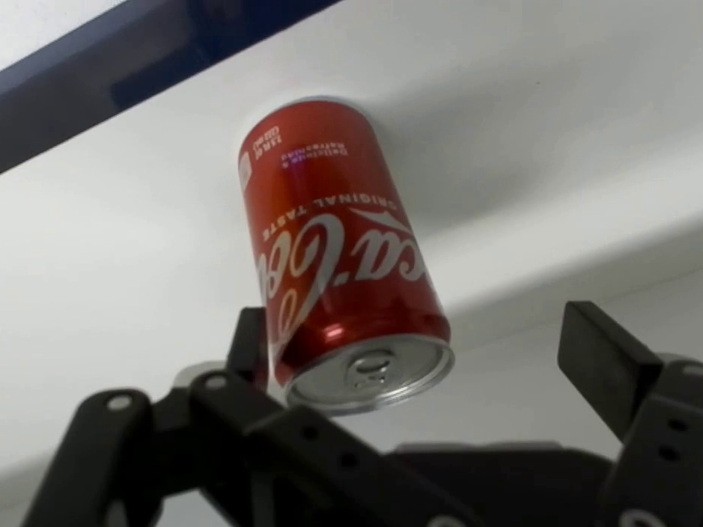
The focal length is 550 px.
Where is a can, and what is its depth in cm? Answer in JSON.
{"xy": [337, 195], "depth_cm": 18.3}
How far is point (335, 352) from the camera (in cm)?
16.0
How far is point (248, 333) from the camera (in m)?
0.143
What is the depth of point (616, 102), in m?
0.241
